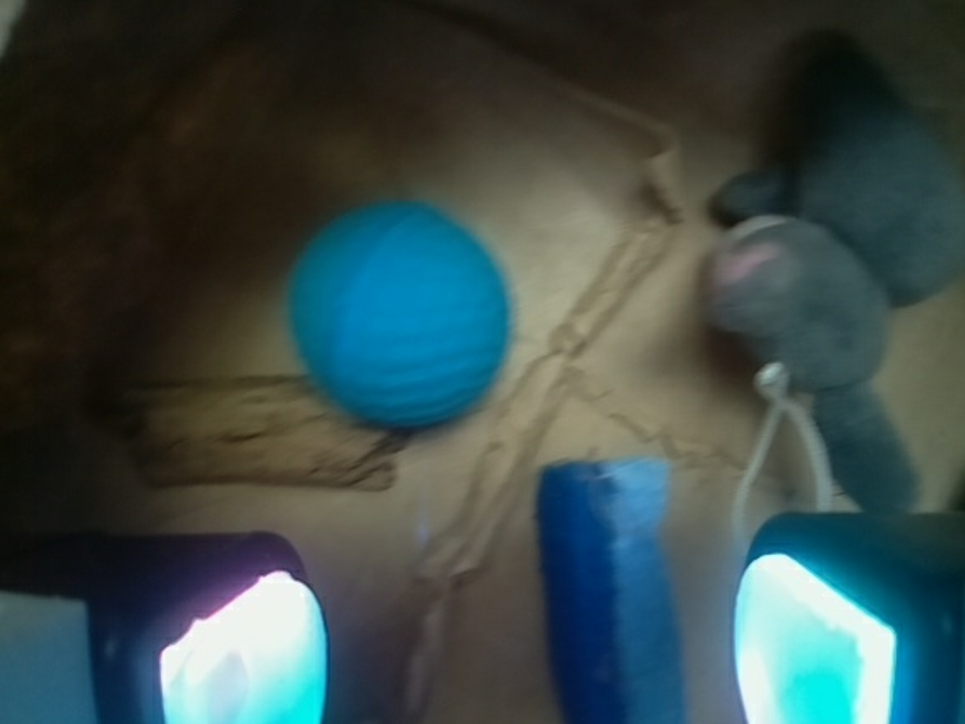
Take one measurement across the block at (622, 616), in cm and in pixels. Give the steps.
Actual size ≈ 3.0 cm
Endpoints: (546, 623), (676, 612)
Size in pixels = sqrt((676 - 546)^2 + (623 - 612)^2) = 130 px
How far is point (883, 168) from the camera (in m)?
0.114
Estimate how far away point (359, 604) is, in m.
0.128
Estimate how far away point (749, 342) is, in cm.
11.8
